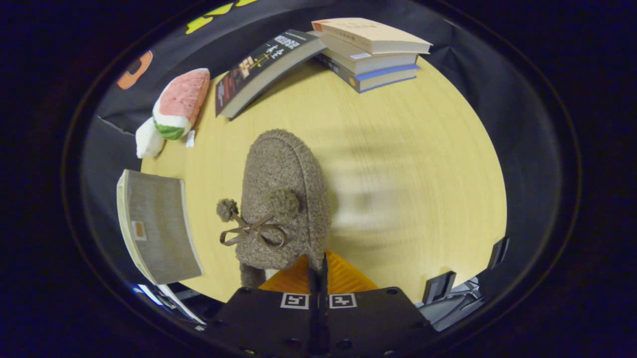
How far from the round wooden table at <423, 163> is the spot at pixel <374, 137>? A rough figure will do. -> ~3 in
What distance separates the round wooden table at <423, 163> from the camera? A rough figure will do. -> ~8 in
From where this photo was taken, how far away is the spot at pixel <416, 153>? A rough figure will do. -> ~8 in
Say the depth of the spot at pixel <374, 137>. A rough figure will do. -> ~9 in
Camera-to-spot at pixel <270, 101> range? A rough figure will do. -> ~11 in
